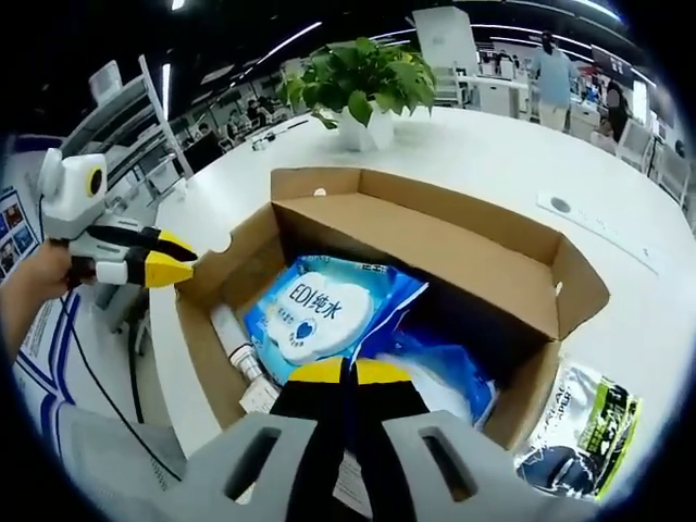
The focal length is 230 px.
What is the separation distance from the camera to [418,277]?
139 mm

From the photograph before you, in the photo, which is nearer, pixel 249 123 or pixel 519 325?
pixel 519 325

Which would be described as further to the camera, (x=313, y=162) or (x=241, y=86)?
(x=241, y=86)

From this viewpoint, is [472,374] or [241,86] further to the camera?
[241,86]

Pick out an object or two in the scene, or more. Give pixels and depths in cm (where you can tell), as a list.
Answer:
- dark-printed packet (576, 430)
- small bottle (234, 343): 19.9 cm

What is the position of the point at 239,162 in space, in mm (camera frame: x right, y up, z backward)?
(-479, 415, -864)

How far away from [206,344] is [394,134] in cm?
66.0

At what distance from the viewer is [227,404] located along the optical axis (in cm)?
11.7

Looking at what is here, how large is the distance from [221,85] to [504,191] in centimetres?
674.3

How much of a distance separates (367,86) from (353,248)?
403mm

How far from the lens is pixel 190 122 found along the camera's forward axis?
4.088 meters

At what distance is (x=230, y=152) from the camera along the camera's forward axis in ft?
3.973

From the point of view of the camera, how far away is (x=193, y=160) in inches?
72.43

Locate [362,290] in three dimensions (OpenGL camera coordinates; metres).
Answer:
(0.009, -0.022, -0.150)

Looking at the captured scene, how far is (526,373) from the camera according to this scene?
0.280 ft

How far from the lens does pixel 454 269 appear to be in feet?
0.452

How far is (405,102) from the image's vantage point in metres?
0.429

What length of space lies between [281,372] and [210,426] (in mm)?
151
